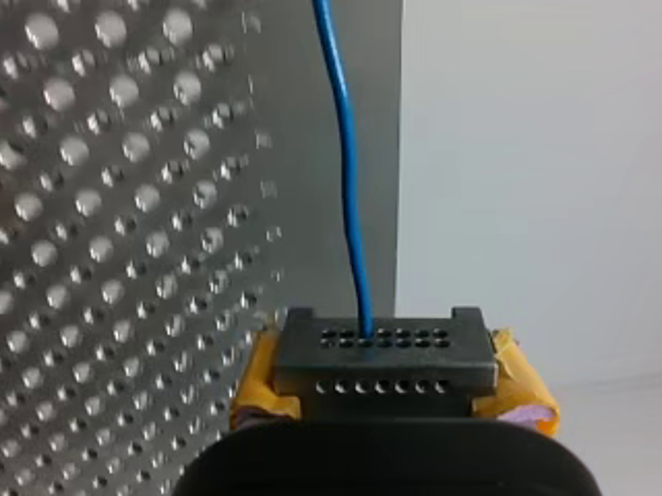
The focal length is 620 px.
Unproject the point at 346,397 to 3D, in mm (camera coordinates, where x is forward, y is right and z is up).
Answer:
(114, 3, -28)

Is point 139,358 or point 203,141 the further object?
point 139,358

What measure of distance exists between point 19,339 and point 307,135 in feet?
0.463

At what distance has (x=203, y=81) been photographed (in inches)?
8.32

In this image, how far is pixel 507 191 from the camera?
0.998 metres

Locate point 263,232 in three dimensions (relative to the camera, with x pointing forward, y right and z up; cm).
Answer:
(24.3, -2.6, 0.6)

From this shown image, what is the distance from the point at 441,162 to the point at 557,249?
293mm

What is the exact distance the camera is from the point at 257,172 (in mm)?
230

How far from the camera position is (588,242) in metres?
1.077

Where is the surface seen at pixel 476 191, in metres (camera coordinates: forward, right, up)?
(0.991, 0.235, 0.092)

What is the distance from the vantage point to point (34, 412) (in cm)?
27.6

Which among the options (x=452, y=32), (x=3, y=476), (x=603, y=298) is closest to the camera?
(x=3, y=476)

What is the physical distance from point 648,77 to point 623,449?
2.222 feet

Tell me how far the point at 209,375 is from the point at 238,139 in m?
0.112

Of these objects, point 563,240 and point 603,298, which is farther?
point 603,298

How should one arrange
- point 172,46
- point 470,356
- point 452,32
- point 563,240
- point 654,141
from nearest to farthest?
point 470,356 < point 172,46 < point 452,32 < point 654,141 < point 563,240

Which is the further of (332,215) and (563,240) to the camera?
(563,240)

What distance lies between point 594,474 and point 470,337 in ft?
3.746

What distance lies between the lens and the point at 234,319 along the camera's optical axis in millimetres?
263

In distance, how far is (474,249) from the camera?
1055 millimetres

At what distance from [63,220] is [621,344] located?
47.78 inches

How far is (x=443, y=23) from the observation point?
833mm

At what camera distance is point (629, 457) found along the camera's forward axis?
3.664 feet
